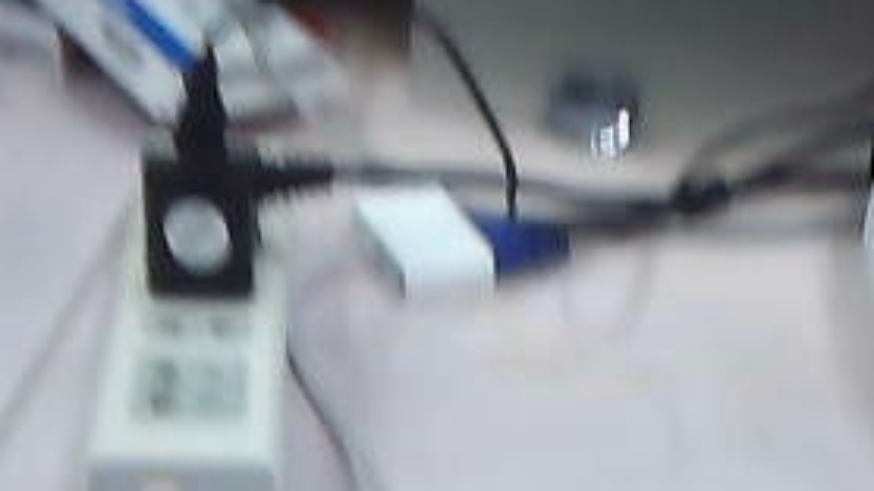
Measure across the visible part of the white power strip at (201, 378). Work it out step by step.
Physical size ≈ 5.6 cm
Endpoints: (101, 371), (283, 385)
Apparent size = √((283 − 101)² + (385 − 371)²) = 183 px
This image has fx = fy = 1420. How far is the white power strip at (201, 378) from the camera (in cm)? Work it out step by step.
Distance = focal length × physical size ÷ apparent size = 1420 × 5.6 ÷ 183 = 43.5 cm
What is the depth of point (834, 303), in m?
0.58
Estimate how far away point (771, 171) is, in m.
0.64
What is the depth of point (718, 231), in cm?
62.2
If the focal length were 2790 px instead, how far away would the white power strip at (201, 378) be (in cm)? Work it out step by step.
Distance = focal length × physical size ÷ apparent size = 2790 × 5.6 ÷ 183 = 85.4 cm
